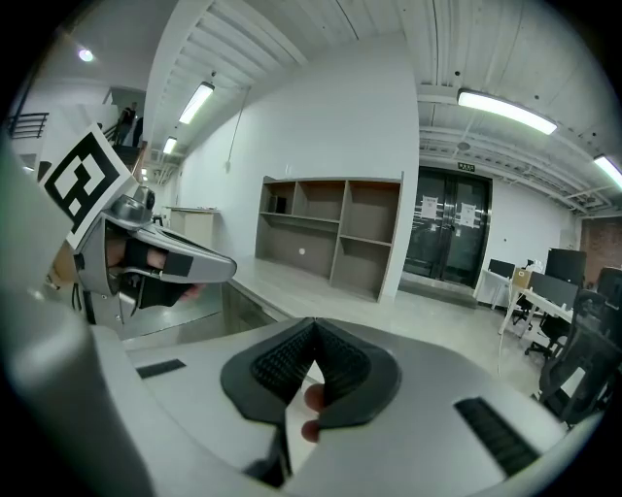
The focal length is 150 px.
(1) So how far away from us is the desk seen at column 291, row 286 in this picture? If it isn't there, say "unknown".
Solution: 66.6cm.
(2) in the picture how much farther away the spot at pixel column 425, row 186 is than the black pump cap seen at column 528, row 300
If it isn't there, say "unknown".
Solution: unknown
